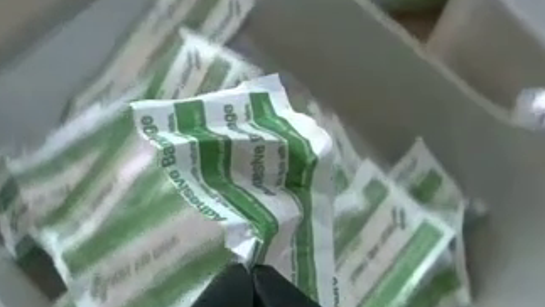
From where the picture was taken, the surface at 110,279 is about 15.2 cm away.
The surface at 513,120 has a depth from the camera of 16.1 cm.
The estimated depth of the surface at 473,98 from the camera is 16.5 cm.
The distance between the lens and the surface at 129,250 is 15.4 cm.
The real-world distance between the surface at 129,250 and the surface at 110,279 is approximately 1.0 cm.
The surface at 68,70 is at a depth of 20.3 cm.
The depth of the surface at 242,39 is 21.1 cm.
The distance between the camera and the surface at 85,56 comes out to 20.6 cm.
